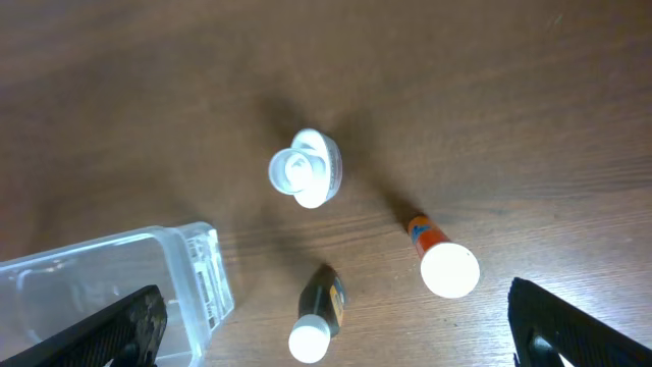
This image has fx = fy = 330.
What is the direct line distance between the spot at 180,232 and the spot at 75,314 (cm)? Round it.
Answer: It comes to 24 cm.
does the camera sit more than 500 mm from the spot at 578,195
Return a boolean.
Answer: false
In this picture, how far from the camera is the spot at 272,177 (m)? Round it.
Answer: It's about 0.21 m away.
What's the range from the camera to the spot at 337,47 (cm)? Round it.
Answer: Roughly 35 cm.
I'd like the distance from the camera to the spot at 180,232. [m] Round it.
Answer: Close to 0.30 m.
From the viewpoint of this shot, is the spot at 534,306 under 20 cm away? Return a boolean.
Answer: true
